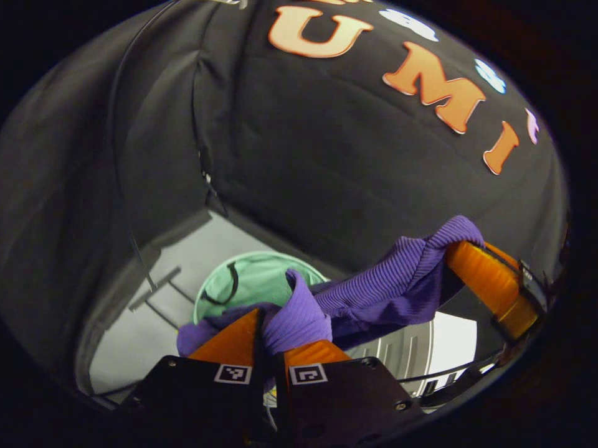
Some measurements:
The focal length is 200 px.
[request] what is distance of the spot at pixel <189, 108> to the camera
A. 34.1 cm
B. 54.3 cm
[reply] B. 54.3 cm
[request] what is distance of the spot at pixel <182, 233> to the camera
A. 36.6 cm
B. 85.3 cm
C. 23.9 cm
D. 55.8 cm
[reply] B. 85.3 cm
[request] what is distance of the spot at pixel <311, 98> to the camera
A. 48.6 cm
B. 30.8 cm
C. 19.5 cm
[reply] A. 48.6 cm
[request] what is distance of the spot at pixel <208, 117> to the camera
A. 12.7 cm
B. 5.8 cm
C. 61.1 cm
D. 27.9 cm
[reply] C. 61.1 cm
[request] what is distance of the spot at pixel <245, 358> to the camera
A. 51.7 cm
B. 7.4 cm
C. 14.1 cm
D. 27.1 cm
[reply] B. 7.4 cm
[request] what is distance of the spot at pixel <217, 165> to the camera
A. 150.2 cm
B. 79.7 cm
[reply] B. 79.7 cm
